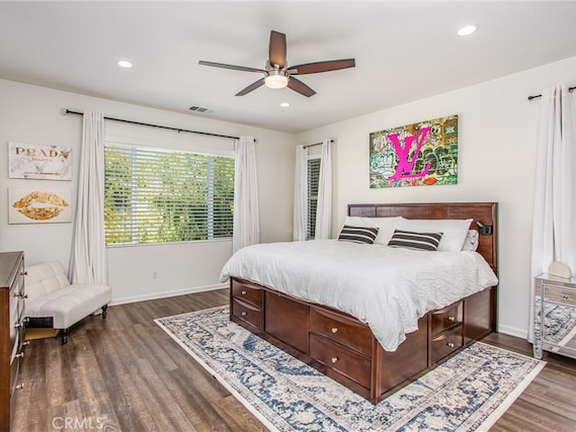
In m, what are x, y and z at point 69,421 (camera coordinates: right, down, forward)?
(-1.36, 1.27, 1.94)

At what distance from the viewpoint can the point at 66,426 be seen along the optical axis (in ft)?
6.21

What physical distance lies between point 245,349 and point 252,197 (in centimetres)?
294

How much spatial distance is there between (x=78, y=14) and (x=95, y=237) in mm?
2649

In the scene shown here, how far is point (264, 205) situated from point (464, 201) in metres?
3.22

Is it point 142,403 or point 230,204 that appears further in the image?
point 230,204

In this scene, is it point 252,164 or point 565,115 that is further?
point 252,164

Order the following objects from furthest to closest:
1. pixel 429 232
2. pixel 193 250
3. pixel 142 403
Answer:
1. pixel 193 250
2. pixel 429 232
3. pixel 142 403

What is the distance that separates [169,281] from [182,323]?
1.33 metres

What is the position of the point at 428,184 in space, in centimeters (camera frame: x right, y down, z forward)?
(181, -41, 421)

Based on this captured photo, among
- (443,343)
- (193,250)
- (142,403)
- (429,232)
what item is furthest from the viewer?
(193,250)

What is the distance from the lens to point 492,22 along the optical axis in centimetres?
248

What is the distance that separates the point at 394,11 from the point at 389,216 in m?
2.69

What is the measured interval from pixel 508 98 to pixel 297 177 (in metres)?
3.36

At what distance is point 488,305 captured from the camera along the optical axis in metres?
3.50

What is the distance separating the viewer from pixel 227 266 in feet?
12.1

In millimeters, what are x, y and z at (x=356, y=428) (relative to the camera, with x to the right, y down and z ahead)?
(415, 1290, 1962)

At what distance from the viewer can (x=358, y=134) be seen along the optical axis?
5072mm

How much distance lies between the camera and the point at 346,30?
256cm

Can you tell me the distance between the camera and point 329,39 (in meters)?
2.69

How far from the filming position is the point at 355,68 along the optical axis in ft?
10.7

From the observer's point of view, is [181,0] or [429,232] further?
[429,232]

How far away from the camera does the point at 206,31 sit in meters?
2.57
